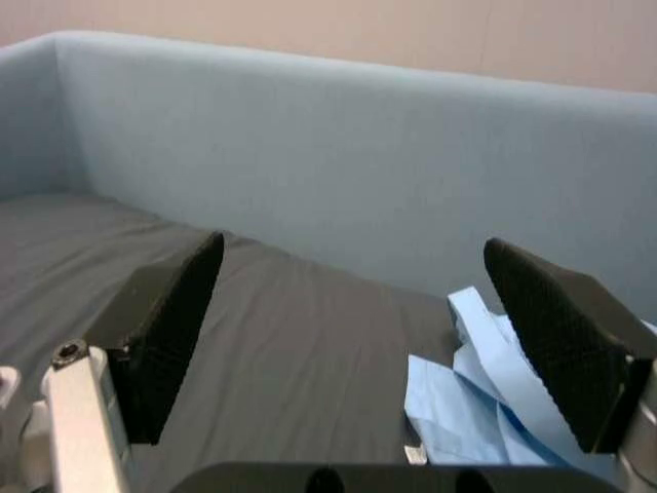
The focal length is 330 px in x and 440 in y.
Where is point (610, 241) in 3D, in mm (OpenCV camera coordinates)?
(565, -11, 654)

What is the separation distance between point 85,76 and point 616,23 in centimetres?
132.6

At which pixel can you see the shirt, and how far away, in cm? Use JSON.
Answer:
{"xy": [481, 406], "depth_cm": 39.4}

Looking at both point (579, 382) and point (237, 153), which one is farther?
point (237, 153)

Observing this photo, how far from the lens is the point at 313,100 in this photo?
0.79 meters

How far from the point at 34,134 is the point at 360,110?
922mm

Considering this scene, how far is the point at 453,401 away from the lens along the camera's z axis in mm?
401

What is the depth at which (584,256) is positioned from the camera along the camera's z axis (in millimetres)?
671

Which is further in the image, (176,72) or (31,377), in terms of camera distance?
(176,72)

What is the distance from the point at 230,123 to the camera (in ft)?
2.82

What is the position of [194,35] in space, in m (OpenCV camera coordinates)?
(-0.379, -0.463, 0.955)

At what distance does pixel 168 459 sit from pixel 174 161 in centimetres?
72.6

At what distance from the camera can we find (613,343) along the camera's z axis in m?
0.07

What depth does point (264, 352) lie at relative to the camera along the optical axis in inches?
17.85

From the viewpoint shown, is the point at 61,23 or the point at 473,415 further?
the point at 61,23

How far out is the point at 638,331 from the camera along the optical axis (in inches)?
3.05

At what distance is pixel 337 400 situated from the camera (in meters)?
0.41

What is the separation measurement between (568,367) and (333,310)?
0.47 meters
